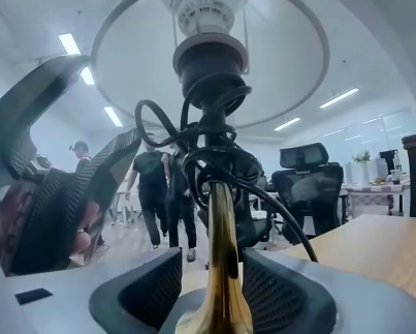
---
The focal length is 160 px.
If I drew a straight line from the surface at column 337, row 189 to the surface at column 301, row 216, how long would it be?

339 mm

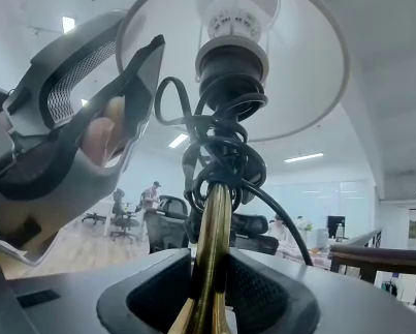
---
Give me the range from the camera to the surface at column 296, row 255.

1276 mm

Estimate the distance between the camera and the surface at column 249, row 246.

1073 mm

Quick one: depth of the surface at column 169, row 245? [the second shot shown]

1171 mm

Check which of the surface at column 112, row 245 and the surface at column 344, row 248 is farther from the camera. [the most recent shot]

The surface at column 112, row 245

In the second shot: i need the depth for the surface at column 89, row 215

3970 mm

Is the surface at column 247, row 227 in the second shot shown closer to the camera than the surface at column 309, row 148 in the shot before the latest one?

No

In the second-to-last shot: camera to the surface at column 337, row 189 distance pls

877 mm

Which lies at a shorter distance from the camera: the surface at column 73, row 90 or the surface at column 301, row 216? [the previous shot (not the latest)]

The surface at column 301, row 216

